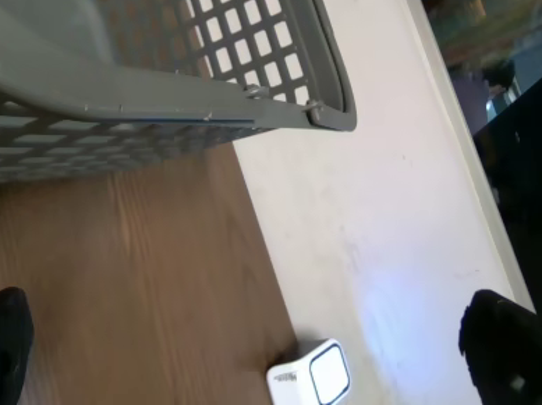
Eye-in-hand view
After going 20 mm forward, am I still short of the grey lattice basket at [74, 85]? Yes
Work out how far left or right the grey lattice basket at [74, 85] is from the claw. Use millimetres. Left by 39 mm
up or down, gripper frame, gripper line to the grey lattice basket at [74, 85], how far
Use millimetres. Up by 40 mm
